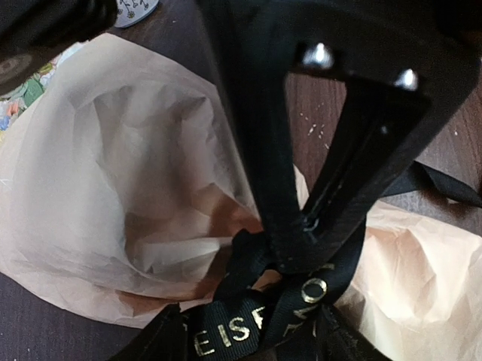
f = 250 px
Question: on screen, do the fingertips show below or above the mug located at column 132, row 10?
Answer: below

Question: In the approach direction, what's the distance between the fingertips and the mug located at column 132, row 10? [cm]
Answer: 29.9 cm

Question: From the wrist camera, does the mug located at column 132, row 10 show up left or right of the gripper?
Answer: left

